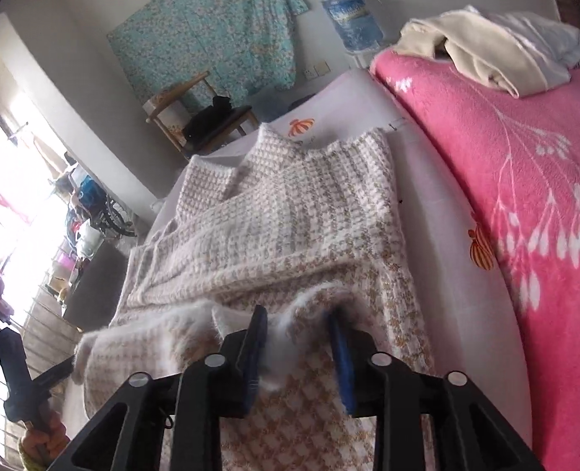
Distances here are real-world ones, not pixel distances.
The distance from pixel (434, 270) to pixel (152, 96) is 211 cm.
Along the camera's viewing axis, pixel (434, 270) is 17 cm out.
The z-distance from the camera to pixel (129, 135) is 141 cm.
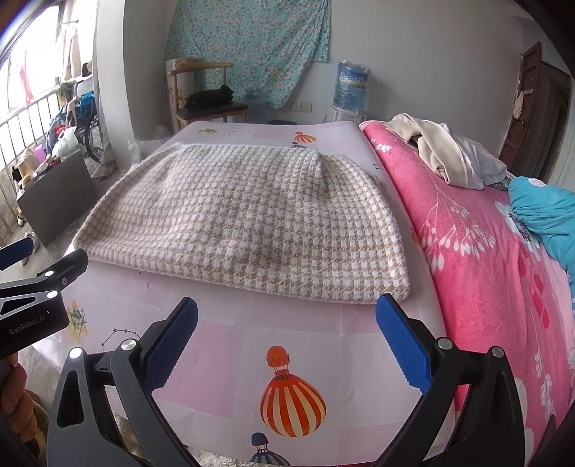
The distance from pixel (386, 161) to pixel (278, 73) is 152 cm.
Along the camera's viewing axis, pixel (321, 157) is 36 cm out.
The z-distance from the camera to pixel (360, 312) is 23 cm.
